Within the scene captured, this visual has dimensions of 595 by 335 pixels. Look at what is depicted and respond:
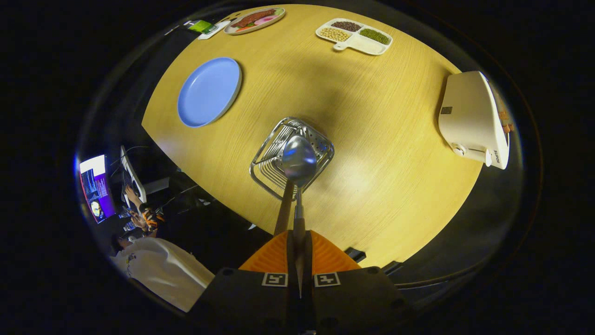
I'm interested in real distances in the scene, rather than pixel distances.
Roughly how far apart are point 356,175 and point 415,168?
12.8 cm

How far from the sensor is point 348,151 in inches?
10.02

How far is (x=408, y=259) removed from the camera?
291 millimetres

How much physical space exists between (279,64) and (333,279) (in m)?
0.368

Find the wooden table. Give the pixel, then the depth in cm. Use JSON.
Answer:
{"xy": [381, 140], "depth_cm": 23.8}

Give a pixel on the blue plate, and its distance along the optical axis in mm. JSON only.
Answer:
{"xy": [209, 92], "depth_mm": 262}

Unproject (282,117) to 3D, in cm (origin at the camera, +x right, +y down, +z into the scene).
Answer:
(-3.4, -11.9, 25.9)

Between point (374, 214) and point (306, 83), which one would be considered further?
point (374, 214)

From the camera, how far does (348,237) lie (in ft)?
0.954

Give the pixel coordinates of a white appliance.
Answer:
[471, 118]

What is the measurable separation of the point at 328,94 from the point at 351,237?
0.332 metres

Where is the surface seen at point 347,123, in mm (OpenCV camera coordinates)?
(80, -100, 243)

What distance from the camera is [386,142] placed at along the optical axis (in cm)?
23.7

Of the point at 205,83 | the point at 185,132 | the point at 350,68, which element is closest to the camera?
the point at 350,68

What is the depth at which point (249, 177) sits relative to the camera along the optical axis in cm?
29.8

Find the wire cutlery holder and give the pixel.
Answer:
[267, 160]

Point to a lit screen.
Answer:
(96,188)

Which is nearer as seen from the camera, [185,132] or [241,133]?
[241,133]

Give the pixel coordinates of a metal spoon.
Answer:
(298, 158)

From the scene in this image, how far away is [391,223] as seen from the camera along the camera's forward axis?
27.3 centimetres

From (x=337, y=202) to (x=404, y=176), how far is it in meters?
0.146

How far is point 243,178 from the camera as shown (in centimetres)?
30.2

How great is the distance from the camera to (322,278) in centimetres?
6.1
